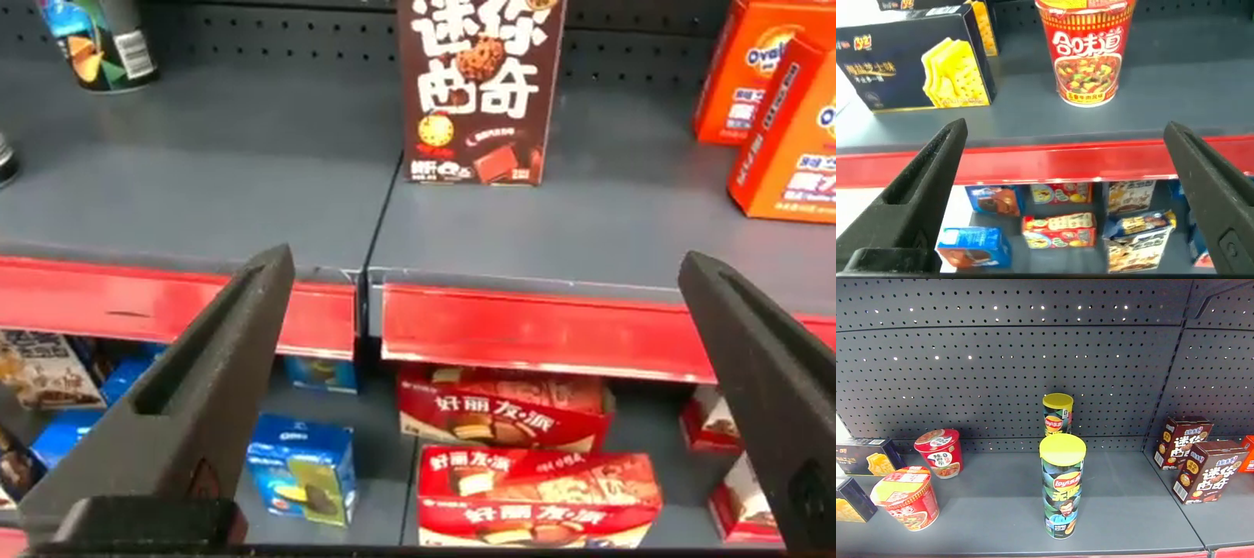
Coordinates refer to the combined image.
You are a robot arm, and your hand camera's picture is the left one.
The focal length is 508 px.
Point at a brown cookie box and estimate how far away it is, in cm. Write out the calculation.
Position in the image: (481, 86)
Opposite edges: (406, 93), (552, 93)
Size in the image = 552 - 406 = 146 px
True size ≈ 8.2 cm
Depth = focal length · true size / size in the image = 508 · 8.2 / 146 = 28.5 cm
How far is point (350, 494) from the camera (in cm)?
52.7
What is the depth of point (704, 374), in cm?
25.3
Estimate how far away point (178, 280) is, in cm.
25.5
